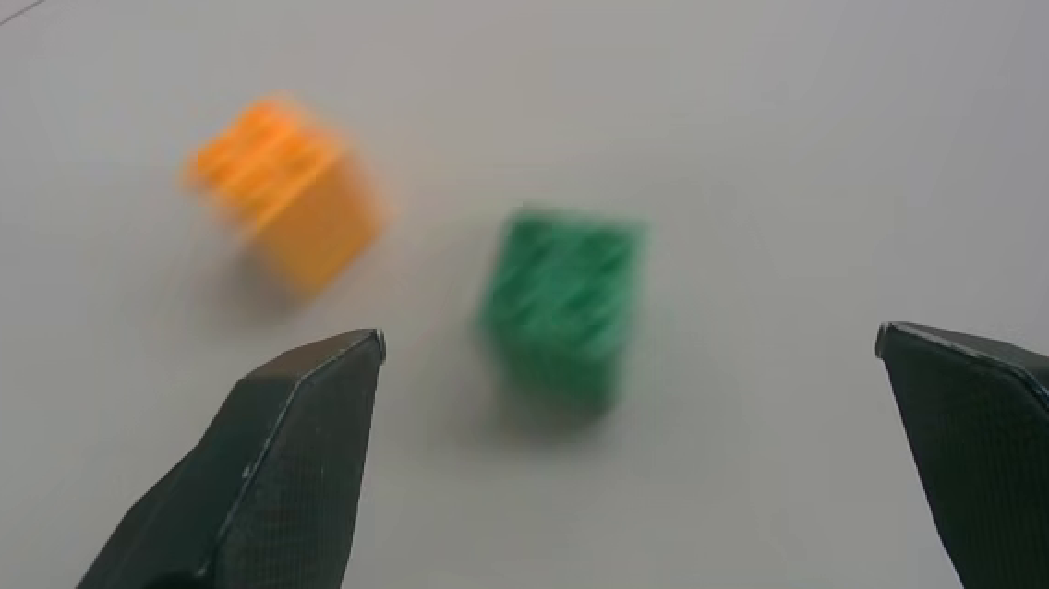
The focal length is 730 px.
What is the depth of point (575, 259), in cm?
16.2
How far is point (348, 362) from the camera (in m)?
0.088
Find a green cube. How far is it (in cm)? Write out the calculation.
Pixel: (566, 301)
Opposite edges: (485, 293), (630, 324)
Size in the image = √((630 − 485)² + (324 − 293)²) = 148 px
Actual size ≈ 3.3 cm
Distance from the camera = focal length × actual size ÷ size in the image = 730 × 3.3 ÷ 148 = 16.3 cm
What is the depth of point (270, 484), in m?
0.064
